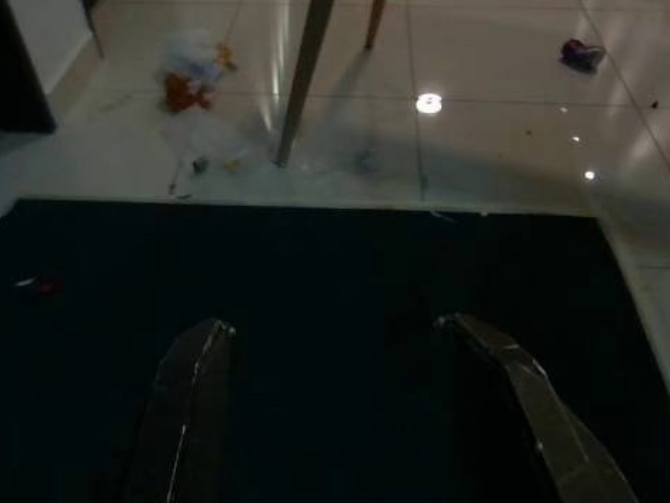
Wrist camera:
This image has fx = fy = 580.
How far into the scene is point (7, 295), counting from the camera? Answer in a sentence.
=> Its depth is about 101.2 centimeters.
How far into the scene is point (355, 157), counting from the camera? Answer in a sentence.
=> Its depth is about 127.0 centimeters.
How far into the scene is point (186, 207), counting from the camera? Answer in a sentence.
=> Its depth is about 115.8 centimeters.
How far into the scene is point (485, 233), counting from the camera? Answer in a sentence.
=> Its depth is about 112.9 centimeters.
